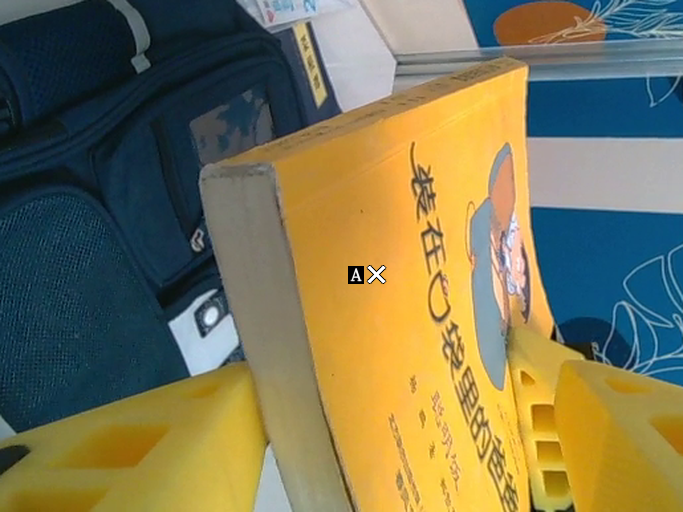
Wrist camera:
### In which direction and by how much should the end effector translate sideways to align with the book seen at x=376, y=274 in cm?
0.7 centimetres left.

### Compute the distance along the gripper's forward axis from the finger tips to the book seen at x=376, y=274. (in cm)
1.0 centimetres.

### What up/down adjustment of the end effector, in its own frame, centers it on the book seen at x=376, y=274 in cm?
1.7 centimetres up.

